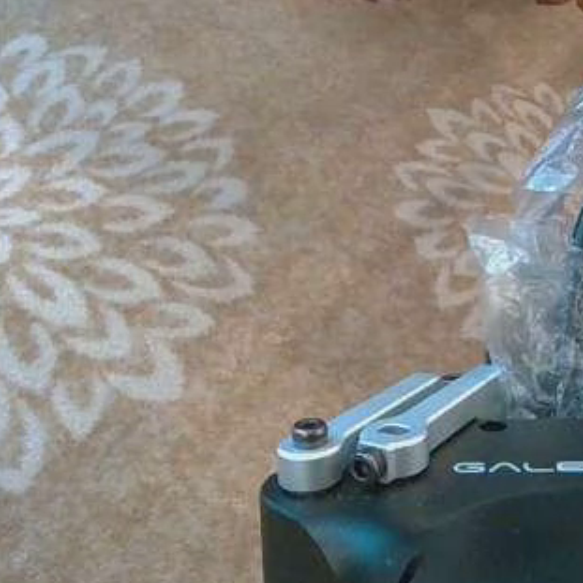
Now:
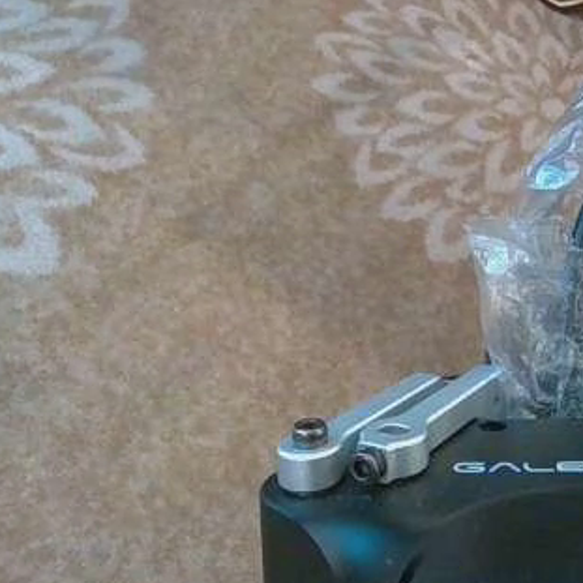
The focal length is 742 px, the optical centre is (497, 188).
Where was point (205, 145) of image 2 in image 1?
[303, 274]
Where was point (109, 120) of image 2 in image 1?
[221, 254]
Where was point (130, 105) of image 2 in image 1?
[238, 239]
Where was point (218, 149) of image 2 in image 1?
[315, 277]
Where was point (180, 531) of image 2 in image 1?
out of view
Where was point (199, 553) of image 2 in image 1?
out of view
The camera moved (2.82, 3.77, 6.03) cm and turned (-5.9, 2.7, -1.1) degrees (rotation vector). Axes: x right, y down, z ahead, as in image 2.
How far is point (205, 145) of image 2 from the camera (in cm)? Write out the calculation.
In image 1: (303, 274)
Lens distortion: small
Without the rotation = (303, 274) rotated by (5.9, -2.7, 1.1) degrees = (266, 194)
Parallax in x = 266 − 205 = 61 px
Pixels from centre = 266 − 497 = -231 px
Depth = (focal length × move right − pixels from centre × move ahead) ÷ parallax = (742 × 2.82 − (-231) × 6.03) ÷ 61 = (2092.44 − (-1392.93)) ÷ 61 = 3485.37 ÷ 61 = 57.1 cm
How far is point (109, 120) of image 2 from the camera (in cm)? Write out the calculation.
In image 1: (221, 254)
Lens distortion: small
Without the rotation = (221, 254) rotated by (5.9, -2.7, 1.1) degrees = (181, 172)
Parallax in x = 181 − 109 = 72 px
Pixels from centre = 181 − 497 = -316 px
Depth = (focal length × move right − pixels from centre × move ahead) ÷ parallax = (742 × 2.82 − (-316) × 6.03) ÷ 72 = (2092.44 − (-1905.48)) ÷ 72 = 3997.92 ÷ 72 = 55.5 cm
